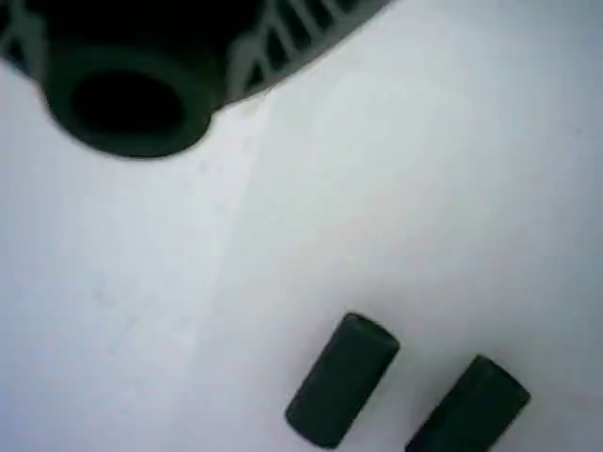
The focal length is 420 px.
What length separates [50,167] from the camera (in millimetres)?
262

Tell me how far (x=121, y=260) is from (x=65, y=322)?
4.6 cm

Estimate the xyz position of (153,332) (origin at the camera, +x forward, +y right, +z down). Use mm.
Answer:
(259, -97, 65)

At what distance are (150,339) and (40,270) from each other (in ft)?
0.245

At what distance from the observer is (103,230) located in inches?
10.35

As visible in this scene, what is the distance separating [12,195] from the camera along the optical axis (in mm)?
253

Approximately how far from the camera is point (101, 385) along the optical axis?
0.247 m

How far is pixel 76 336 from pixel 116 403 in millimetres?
45

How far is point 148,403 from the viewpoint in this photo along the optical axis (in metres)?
0.251

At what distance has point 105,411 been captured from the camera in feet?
0.803

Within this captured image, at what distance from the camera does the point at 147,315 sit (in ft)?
0.854

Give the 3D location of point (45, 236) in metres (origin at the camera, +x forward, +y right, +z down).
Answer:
(0.254, -0.158, 0.006)

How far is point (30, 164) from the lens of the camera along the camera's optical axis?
10.20 inches
